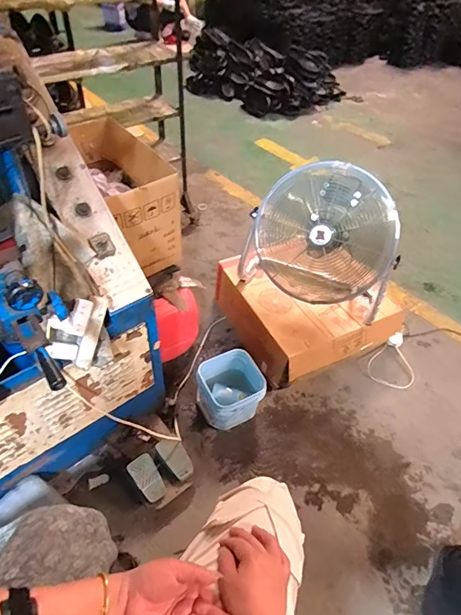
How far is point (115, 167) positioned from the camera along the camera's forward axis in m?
1.71

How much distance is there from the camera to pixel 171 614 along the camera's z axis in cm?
49.7

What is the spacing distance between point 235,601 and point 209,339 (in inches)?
51.15

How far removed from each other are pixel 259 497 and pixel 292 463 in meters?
0.83

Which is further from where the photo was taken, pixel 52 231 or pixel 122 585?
pixel 52 231

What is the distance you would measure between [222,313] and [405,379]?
83.1 cm

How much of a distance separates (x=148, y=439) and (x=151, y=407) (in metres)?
0.11

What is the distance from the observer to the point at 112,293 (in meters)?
1.05

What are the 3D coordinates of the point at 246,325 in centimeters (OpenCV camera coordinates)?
(7.0, 8.0, 180.7)

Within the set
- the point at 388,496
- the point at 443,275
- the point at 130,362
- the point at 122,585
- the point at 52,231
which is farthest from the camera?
the point at 443,275

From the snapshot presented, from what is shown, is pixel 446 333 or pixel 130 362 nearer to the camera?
pixel 130 362

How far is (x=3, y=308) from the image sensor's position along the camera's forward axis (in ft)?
2.35

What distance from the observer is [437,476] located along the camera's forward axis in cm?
145.9

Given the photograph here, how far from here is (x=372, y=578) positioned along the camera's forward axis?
4.003 feet

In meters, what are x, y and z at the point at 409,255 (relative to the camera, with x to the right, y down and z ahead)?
(1.002, -0.292, 2.292)

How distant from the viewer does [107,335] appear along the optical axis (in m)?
1.03

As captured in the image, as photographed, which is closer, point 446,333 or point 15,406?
point 15,406

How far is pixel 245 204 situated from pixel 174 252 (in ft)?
3.87

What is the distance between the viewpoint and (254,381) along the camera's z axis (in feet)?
5.00

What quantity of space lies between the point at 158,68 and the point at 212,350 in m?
1.34

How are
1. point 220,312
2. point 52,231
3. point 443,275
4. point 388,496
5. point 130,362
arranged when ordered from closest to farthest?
point 52,231, point 130,362, point 388,496, point 220,312, point 443,275

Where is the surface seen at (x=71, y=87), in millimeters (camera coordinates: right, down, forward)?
(-722, -997, 1860)

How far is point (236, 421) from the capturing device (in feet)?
4.99
